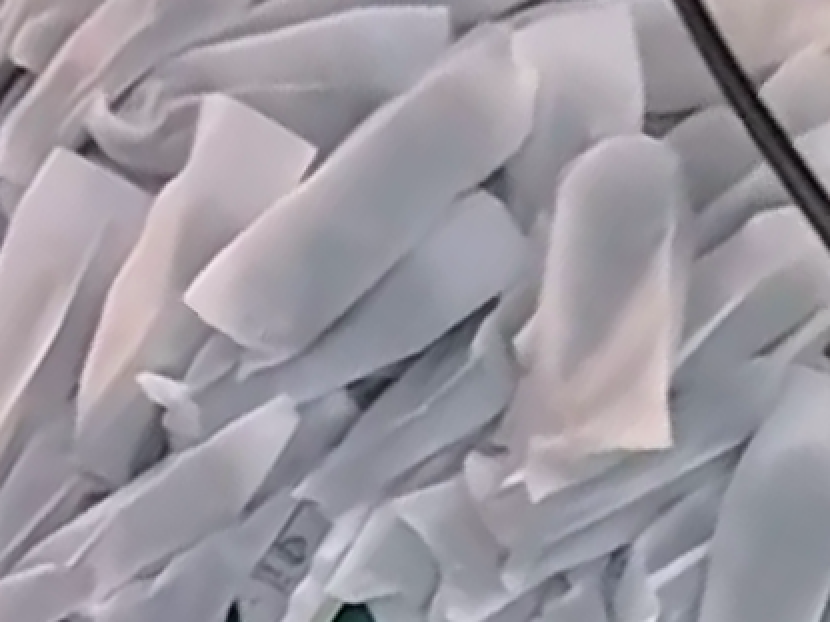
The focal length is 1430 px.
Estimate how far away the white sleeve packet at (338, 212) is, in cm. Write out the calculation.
Endpoints: (225, 334), (524, 63)
True size ≈ 14.8 cm
Size in pixels = √((524 − 225)² + (334 − 63)²) = 404 px
Distance = focal length × true size ÷ size in pixels = 1430 × 14.8 ÷ 404 = 52.4 cm
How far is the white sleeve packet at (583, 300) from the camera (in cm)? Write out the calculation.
Endpoints: (614, 137), (581, 480)
True size ≈ 12.0 cm
Size in pixels = √((614 − 581)² + (480 − 137)²) = 345 px
Distance = focal length × true size ÷ size in pixels = 1430 × 12.0 ÷ 345 = 49.7 cm
